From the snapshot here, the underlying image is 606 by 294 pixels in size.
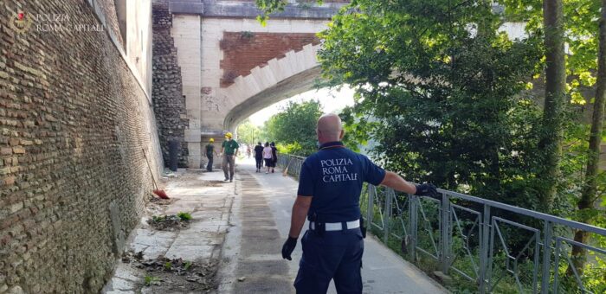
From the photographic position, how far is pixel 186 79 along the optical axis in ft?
56.0

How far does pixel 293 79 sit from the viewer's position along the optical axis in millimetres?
18781

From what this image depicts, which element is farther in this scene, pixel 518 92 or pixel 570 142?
pixel 570 142

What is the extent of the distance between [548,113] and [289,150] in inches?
638

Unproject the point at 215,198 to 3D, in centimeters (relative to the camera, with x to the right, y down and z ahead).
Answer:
(-207, 123, 1033)

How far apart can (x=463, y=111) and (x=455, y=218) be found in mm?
2762

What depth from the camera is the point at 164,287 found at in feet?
14.7

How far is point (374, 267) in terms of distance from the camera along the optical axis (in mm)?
4949

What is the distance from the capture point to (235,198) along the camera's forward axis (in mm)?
10523

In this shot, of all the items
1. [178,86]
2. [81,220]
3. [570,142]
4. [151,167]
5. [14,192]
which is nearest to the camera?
[14,192]

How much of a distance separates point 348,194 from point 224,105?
15053 mm

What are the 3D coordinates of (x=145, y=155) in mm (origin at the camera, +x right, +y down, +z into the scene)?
(-3646, 190, 10016)

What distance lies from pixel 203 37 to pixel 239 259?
1352 centimetres

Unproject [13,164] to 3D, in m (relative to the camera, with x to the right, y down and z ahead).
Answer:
(-1.83, 0.11, 2.74)

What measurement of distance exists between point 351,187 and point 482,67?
16.4ft

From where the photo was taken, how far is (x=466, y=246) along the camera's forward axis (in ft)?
14.3

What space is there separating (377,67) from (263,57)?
32.6 feet

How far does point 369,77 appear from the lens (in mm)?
8219

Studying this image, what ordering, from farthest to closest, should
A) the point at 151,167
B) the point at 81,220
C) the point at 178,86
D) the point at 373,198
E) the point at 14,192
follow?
the point at 178,86, the point at 151,167, the point at 373,198, the point at 81,220, the point at 14,192

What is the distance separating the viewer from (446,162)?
718cm

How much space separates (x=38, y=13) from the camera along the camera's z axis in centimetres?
348

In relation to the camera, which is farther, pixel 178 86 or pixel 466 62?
pixel 178 86

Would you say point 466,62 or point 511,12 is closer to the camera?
point 466,62
